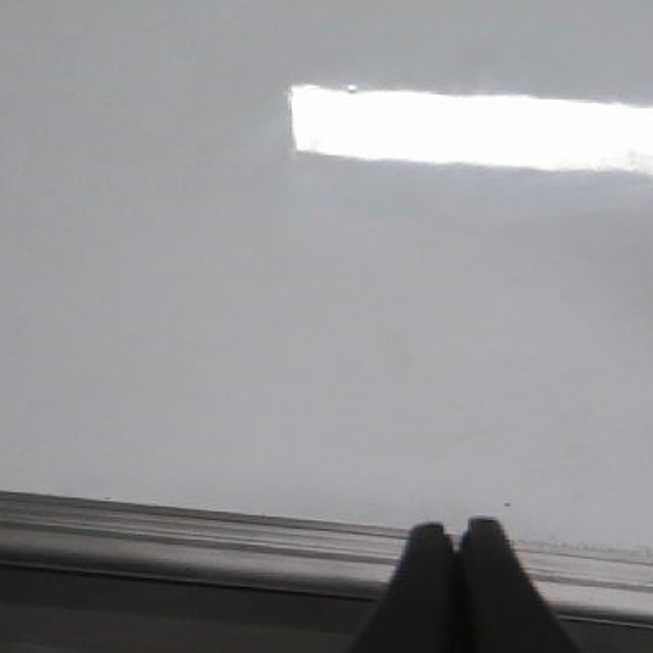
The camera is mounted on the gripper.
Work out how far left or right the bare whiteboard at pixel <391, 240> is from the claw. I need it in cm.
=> left: 2.0
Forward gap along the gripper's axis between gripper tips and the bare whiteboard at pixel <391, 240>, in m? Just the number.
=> 0.192
